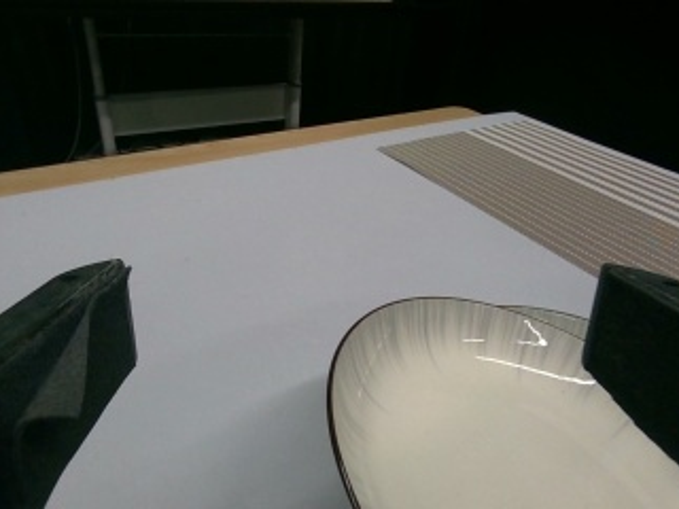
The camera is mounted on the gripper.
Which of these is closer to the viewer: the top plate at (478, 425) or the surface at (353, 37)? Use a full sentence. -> Of the two, the top plate at (478, 425) and the surface at (353, 37), the one nearest the camera is the top plate at (478, 425).
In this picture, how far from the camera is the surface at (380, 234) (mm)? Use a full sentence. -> Measured from the camera, the surface at (380, 234) is 390 mm away.
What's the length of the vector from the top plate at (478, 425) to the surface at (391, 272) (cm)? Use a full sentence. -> A string stretched from the top plate at (478, 425) to the surface at (391, 272) would measure 13.8 cm.
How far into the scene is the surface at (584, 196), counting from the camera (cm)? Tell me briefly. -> The surface at (584, 196) sits 49.1 cm from the camera.
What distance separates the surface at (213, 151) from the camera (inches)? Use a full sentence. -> The estimated depth of the surface at (213, 151) from the camera is 20.8 in.
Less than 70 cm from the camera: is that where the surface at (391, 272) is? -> yep
